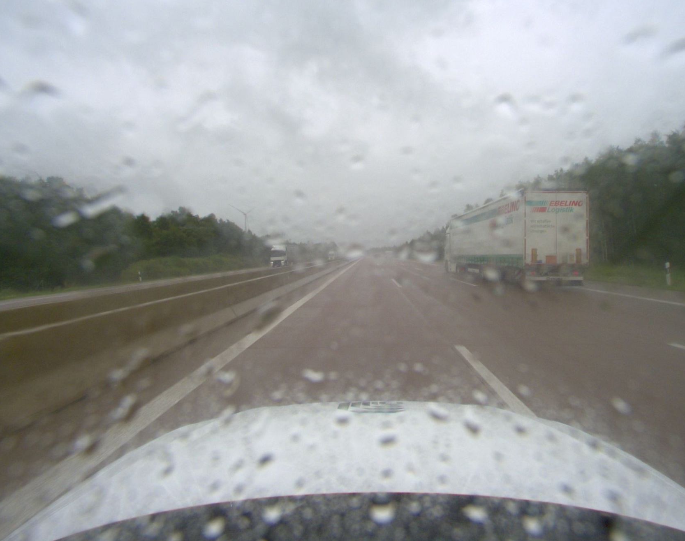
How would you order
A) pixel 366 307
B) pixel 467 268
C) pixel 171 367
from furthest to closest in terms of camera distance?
pixel 467 268 > pixel 366 307 > pixel 171 367

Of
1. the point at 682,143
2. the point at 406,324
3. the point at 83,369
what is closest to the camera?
the point at 83,369

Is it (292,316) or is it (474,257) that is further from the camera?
(474,257)

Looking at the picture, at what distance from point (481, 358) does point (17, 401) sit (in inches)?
210

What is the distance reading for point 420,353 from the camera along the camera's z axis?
6.06 m

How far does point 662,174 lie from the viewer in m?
35.1

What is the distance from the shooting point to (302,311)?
1105 cm

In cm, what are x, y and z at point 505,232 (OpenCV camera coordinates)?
(721, -168, 1710)

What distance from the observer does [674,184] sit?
33126mm

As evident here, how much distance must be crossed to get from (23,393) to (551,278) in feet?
45.7

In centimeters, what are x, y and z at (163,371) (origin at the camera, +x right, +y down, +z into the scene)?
(-243, 136, 570)

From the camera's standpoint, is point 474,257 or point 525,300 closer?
point 525,300

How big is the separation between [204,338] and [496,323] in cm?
594

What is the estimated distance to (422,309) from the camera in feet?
35.1

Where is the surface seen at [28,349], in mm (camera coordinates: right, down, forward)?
(-3040, 744, 4114)

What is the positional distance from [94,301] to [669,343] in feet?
34.6

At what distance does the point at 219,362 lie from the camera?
5886mm

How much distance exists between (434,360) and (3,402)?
15.6ft

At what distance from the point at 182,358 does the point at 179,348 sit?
385 mm

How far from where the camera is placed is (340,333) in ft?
25.5

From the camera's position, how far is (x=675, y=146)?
3756 centimetres

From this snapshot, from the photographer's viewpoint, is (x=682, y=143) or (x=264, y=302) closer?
(x=264, y=302)

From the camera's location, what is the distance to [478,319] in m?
8.96
